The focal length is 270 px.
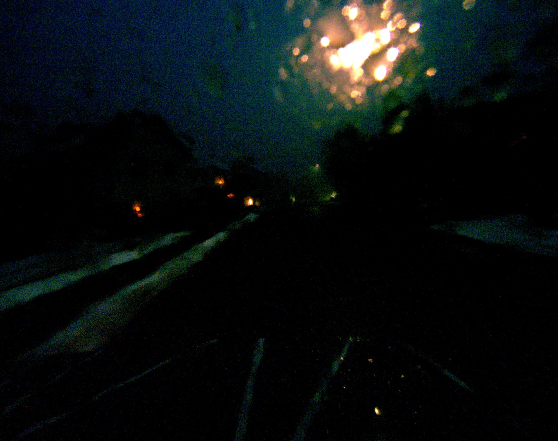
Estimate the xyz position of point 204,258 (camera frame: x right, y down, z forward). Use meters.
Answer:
(-2.24, 1.10, 7.81)

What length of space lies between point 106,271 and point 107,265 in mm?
336

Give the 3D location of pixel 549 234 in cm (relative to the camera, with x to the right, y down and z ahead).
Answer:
(790, 38, 843)

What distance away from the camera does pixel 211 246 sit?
954 cm

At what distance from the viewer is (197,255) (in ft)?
25.6

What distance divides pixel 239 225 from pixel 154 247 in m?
7.21

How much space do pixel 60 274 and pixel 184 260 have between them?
108 inches

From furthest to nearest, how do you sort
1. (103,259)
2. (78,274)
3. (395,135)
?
(395,135), (103,259), (78,274)

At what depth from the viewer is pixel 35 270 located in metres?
7.02

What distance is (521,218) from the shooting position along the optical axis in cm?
1052

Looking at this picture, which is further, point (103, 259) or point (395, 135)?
point (395, 135)

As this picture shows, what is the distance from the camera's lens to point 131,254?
25.3 feet

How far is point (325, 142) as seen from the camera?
148 ft

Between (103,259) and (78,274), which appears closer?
(78,274)

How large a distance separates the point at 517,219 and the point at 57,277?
1461 centimetres

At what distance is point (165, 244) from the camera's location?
964 cm

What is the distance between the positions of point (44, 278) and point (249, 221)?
1380 cm

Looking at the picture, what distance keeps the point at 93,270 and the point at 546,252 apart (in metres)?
10.9

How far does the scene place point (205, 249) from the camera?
878 centimetres

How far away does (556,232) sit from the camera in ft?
27.7

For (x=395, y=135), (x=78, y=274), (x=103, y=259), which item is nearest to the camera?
(x=78, y=274)

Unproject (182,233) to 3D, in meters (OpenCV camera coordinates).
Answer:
(-4.63, 0.61, 12.34)
